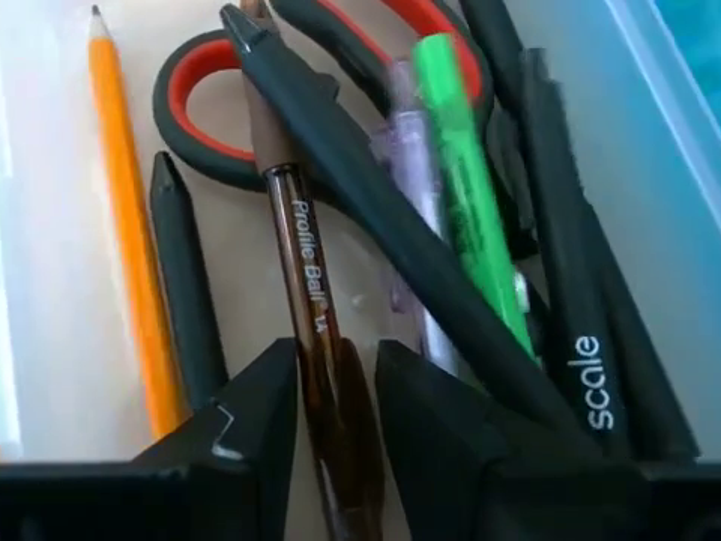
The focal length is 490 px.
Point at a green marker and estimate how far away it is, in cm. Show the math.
Location: (475, 227)
Endpoints: (446, 204), (493, 192)
Span in pixels = √((493 - 446)² + (204 - 192)²) = 49 px
Actual span ≈ 1.1 cm
Distance = focal length × actual span / span in pixels = 490 × 1.1 / 49 = 11.0 cm
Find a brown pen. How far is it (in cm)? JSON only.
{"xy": [338, 406], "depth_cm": 10.2}
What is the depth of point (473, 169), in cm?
11.1
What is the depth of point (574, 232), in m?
0.109
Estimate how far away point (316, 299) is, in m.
0.109
